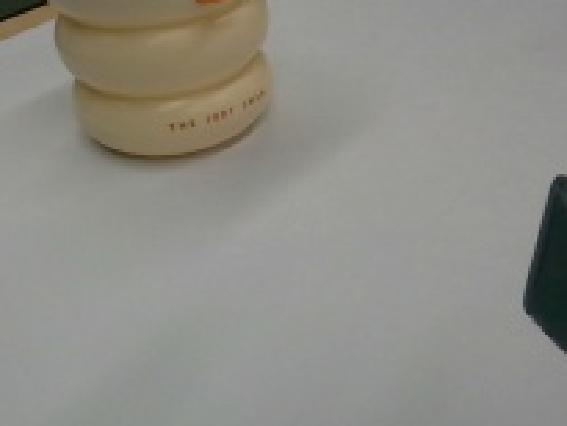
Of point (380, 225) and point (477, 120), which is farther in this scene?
point (477, 120)

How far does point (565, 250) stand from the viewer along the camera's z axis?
86 mm

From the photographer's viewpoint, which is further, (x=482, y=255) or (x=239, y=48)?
(x=239, y=48)

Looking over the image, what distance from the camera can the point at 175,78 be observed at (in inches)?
10.13

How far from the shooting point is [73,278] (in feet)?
0.732

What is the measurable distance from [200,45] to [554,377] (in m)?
0.179

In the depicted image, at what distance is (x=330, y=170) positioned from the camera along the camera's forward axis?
0.904 ft

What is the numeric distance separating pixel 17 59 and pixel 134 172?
18.7 cm

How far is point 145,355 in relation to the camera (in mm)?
193

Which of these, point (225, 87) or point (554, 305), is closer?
point (554, 305)

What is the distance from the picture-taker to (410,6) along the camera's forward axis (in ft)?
1.406

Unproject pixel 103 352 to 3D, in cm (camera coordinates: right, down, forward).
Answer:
(-6.0, 4.7, 19.5)

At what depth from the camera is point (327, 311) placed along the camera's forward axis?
0.683 ft

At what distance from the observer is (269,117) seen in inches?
12.43

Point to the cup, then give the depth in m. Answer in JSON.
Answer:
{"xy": [161, 23], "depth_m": 0.245}

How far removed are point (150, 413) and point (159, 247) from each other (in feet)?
0.253

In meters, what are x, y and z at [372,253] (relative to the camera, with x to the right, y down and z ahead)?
(0.032, 0.015, 0.231)

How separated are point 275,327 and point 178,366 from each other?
35 mm
